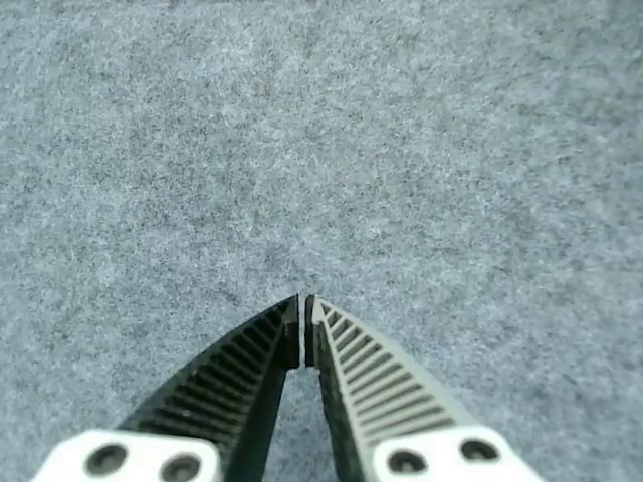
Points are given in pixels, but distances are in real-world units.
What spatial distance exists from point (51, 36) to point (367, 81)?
140 mm

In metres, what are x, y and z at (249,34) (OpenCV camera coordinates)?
(-0.026, -0.075, 0.166)

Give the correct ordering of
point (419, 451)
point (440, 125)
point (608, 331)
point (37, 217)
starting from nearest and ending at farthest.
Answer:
1. point (419, 451)
2. point (608, 331)
3. point (440, 125)
4. point (37, 217)

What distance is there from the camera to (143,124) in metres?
0.173

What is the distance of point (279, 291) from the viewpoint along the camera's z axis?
14.9 cm

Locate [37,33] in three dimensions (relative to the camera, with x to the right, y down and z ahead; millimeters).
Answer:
(-122, -89, 194)

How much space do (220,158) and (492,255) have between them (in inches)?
3.82

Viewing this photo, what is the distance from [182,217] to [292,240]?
0.043 meters

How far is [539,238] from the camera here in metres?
0.131

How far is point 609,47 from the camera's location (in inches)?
5.24

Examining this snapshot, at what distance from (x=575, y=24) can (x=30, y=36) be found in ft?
0.694

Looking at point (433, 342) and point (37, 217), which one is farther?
point (37, 217)

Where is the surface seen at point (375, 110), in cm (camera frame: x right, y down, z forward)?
(1.8, -4.3, 14.9)

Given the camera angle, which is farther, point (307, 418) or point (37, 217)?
point (37, 217)

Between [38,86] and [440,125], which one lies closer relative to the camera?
[440,125]

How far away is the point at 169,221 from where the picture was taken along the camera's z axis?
164 mm

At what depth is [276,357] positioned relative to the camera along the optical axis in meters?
0.111

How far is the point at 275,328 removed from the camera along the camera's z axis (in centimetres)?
11.7

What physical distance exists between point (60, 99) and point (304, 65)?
0.104 metres

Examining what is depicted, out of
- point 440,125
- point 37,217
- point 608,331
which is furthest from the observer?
point 37,217

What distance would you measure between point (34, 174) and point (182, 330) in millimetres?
93

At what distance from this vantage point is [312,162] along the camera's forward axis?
153 mm

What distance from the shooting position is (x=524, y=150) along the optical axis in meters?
0.135
